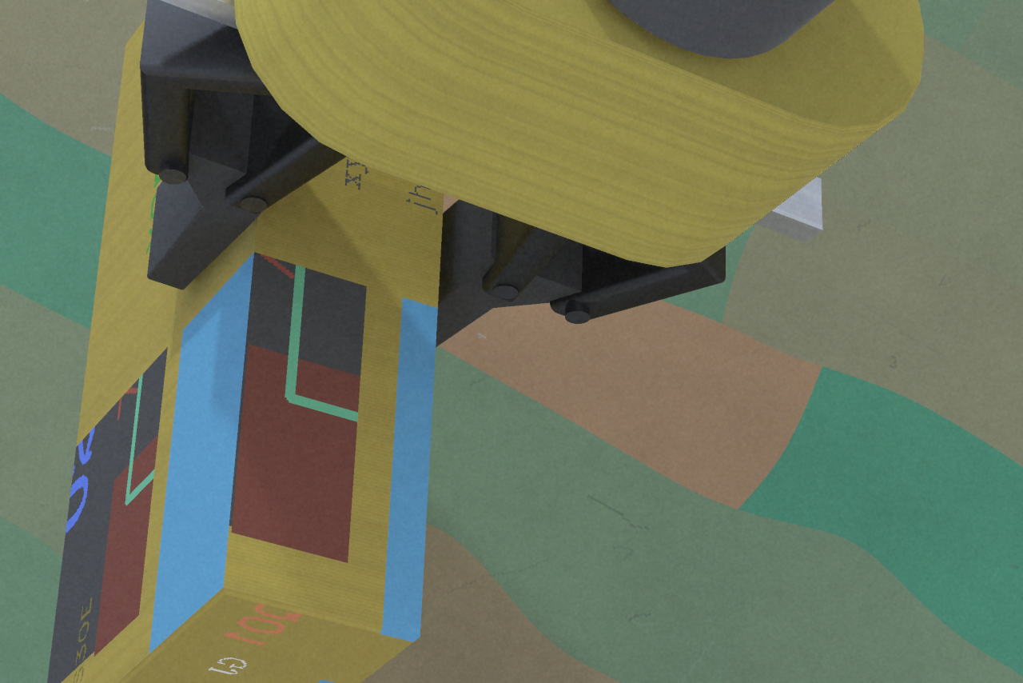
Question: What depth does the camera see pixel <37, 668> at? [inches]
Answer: 25.3 inches

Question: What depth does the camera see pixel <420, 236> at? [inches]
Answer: 20.1 inches

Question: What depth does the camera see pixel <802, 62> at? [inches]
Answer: 17.3 inches

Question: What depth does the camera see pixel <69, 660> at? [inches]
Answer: 20.6 inches

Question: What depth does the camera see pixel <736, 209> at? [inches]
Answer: 18.0 inches

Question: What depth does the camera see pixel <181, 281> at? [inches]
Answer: 20.2 inches

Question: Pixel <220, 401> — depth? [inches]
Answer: 19.1 inches

